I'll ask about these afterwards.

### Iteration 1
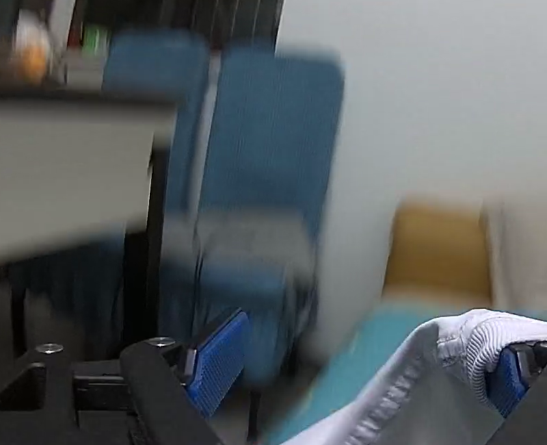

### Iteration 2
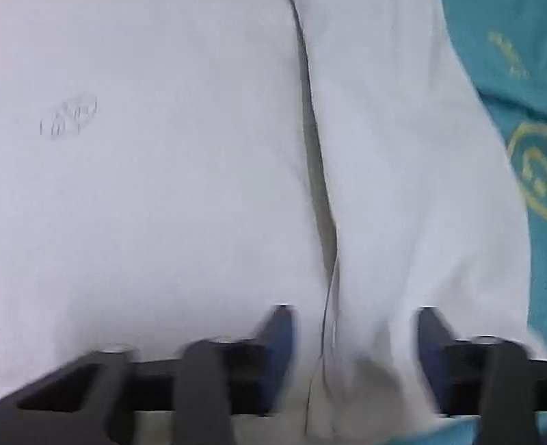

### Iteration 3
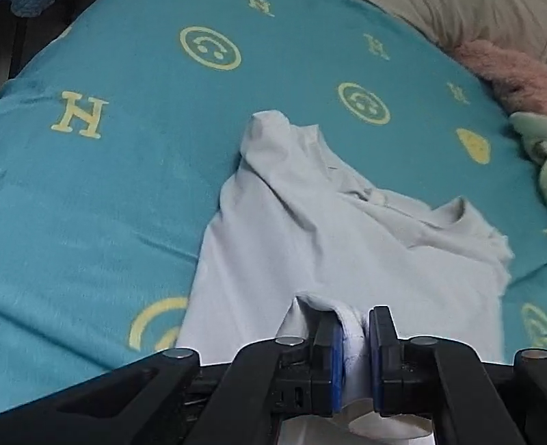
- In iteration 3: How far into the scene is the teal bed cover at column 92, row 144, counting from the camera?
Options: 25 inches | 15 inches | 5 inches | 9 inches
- 15 inches

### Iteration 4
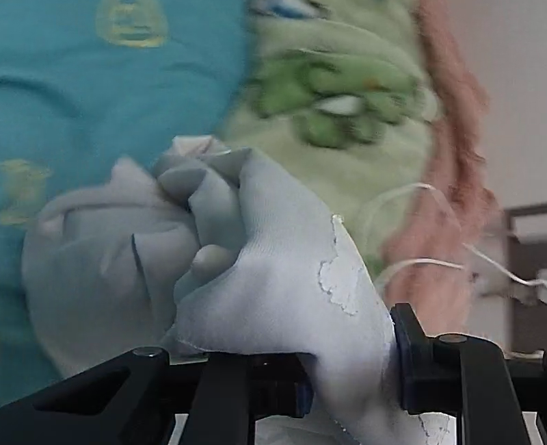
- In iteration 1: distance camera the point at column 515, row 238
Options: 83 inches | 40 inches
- 40 inches
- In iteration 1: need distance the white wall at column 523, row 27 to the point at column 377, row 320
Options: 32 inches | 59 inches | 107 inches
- 32 inches
